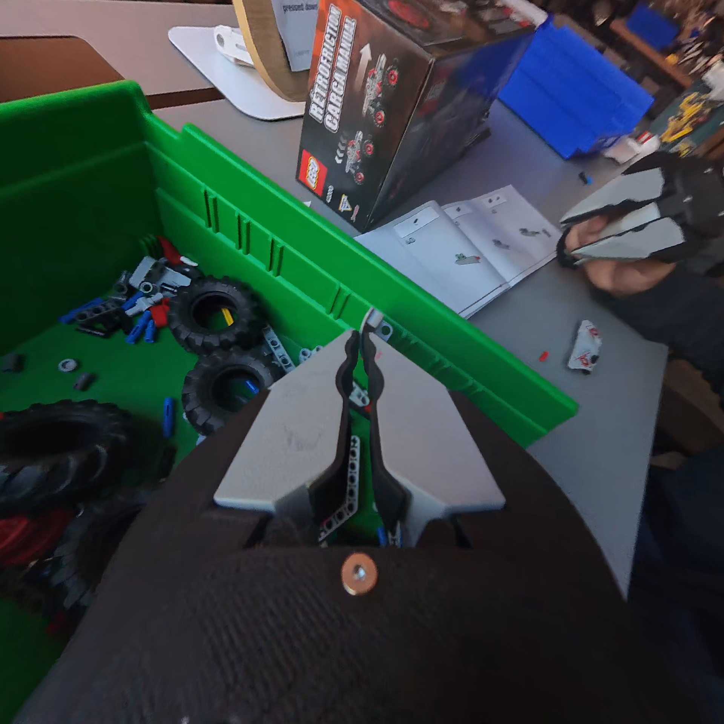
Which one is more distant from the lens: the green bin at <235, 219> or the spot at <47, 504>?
The green bin at <235, 219> lies farther out.
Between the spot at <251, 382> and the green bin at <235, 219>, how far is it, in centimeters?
Best guess: 9.7 cm.
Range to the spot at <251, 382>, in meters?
About 0.192 m.
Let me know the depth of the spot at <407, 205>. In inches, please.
Looks like 14.0 in.
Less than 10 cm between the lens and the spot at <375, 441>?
Yep
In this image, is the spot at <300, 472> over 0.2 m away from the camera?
Nope
